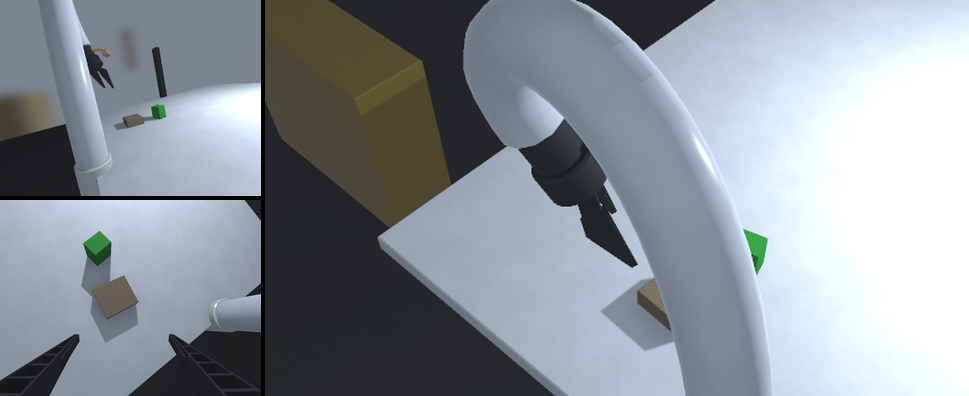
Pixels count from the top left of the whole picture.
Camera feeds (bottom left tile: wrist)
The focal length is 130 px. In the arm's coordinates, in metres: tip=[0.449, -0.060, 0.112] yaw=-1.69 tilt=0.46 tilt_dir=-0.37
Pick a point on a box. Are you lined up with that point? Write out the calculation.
Box: pixel (115, 296)
Spot straight below the gripper: (115, 329)
Offset right in the picture ≈ -0.005 m
Offset up in the picture ≈ 0.073 m
Picture right, in the arm's axes = (cos(yaw), sin(yaw)) = (cos(-1.69), sin(-1.69)) = (-0.119, -0.993)
Picture up, in the arm's axes = (-sin(yaw), cos(yaw)) = (0.993, -0.119)
Move = offset right · picture right + offset up · picture up = -0.005 · (-0.119, -0.993) + 0.073 · (0.993, -0.119) = (0.073, -0.004) m
Goal = tip + move = (0.449, -0.060) + (0.073, -0.004) = (0.522, -0.064) m
Length of the move = √(0.073² + (-0.004)²) = 0.073 m
Lined up (within 0.02 m)? 0.073 ≥ 0.02, so no
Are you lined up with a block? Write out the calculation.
Block: pixel (97, 248)
Spot straight below the gripper: (115, 329)
Offset right in the picture ≈ -0.046 m
Offset up in the picture ≈ 0.174 m
Picture right, in the arm's axes = (cos(yaw), sin(yaw)) = (cos(-1.69), sin(-1.69)) = (-0.119, -0.993)
Picture up, in the arm's axes = (-sin(yaw), cos(yaw)) = (0.993, -0.119)
Move = offset right · picture right + offset up · picture up = -0.046 · (-0.119, -0.993) + 0.174 · (0.993, -0.119) = (0.178, 0.025) m
Goal = tip + move = (0.449, -0.060) + (0.178, 0.025) = (0.627, -0.035) m
Length of the move = √(0.178² + 0.025²) = 0.180 m
Lined up (within 0.02 m)? 0.180 ≥ 0.02, so no
